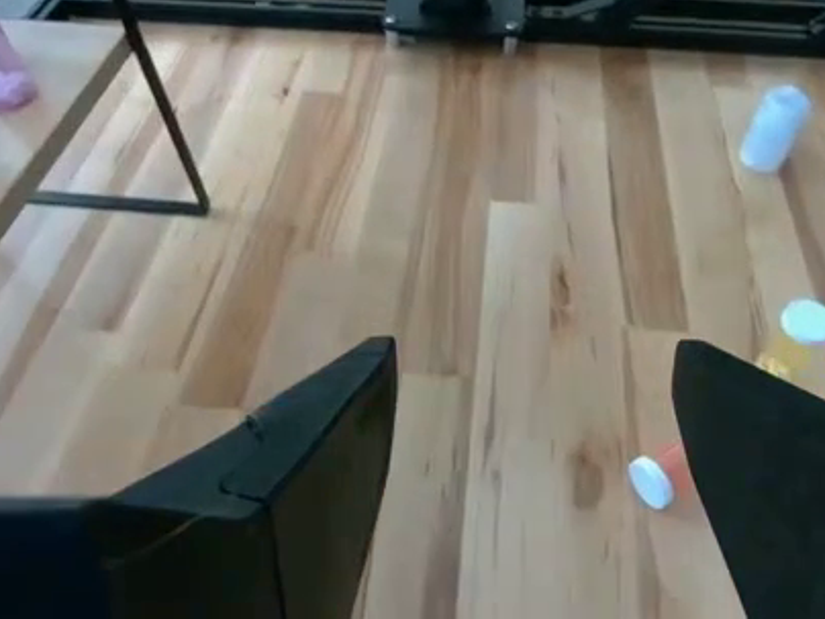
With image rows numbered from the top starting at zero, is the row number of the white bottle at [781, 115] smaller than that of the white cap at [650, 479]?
yes
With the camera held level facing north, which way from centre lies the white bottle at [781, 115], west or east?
east
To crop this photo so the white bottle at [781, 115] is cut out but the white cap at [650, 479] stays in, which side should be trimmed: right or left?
right
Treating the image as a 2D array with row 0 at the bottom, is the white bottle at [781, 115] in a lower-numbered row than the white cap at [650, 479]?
no
